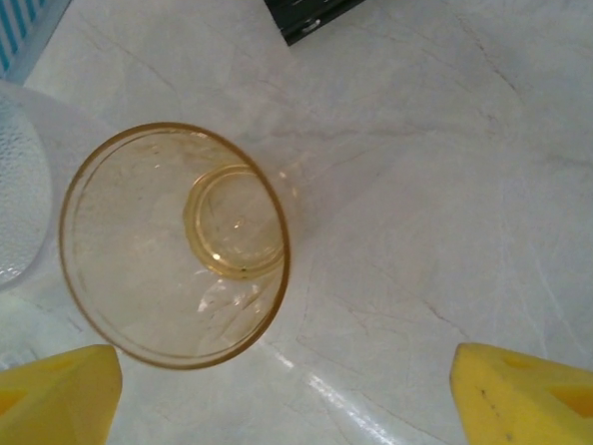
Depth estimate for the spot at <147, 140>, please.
4.6 inches
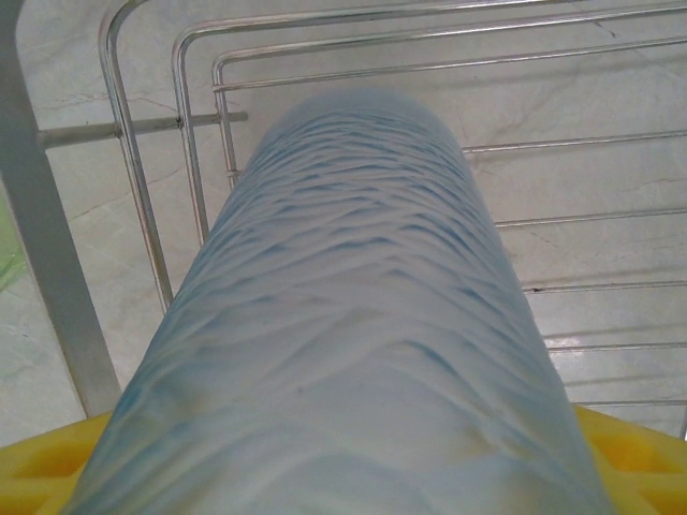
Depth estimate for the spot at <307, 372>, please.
2.2 inches
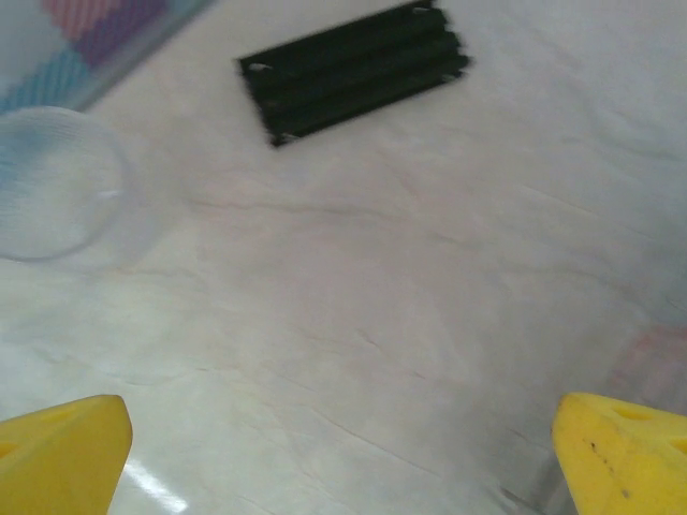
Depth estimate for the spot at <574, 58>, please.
12.5 inches
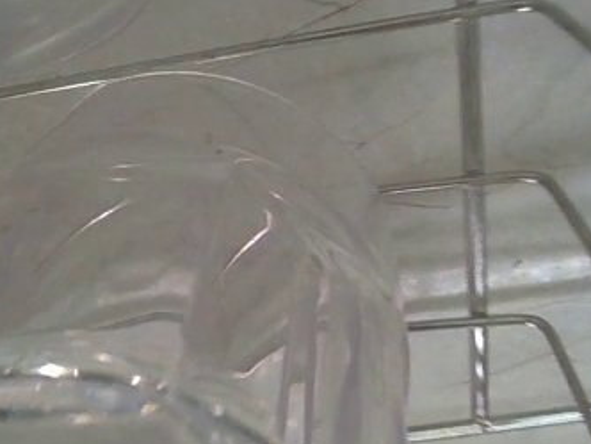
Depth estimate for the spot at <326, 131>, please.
6.2 inches
